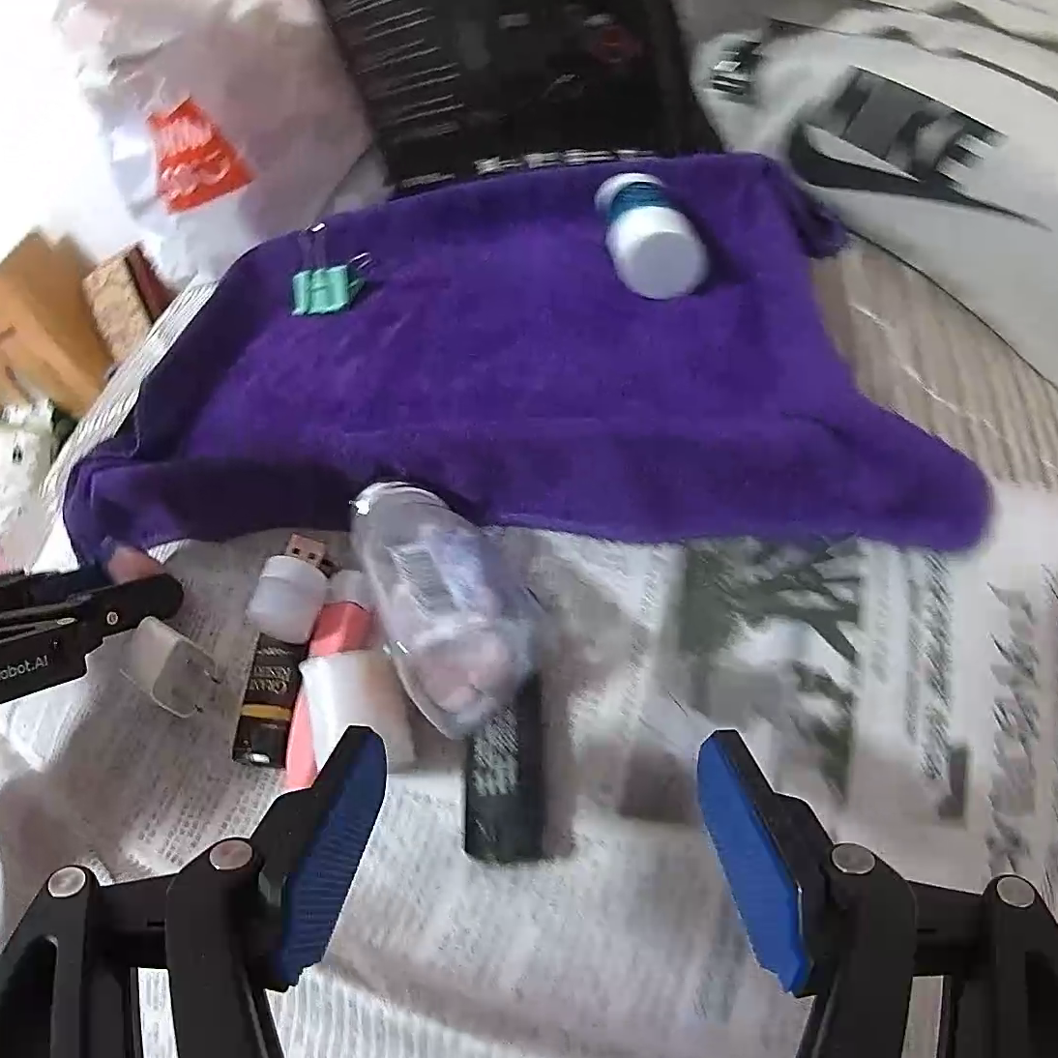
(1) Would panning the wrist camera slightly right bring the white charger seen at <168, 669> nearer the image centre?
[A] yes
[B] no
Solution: [B]
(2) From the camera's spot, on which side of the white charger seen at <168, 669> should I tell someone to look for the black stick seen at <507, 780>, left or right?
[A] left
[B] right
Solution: [B]
